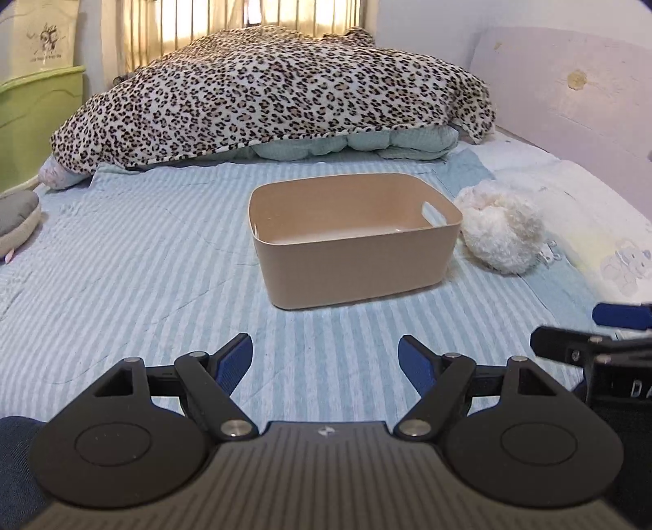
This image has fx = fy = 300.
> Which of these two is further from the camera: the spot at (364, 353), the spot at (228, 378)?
The spot at (364, 353) is deeper.
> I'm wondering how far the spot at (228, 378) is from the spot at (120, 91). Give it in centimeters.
Looks like 108.3 cm.
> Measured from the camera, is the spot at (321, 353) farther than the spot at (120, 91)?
No
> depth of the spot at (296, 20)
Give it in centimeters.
153.7 cm or so.
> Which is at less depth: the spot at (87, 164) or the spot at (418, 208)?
The spot at (418, 208).
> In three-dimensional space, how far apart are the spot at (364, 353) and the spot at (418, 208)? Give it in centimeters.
I'd say 29.2 cm.
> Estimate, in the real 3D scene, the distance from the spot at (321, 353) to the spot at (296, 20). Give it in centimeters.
Best guess: 211.2 cm.
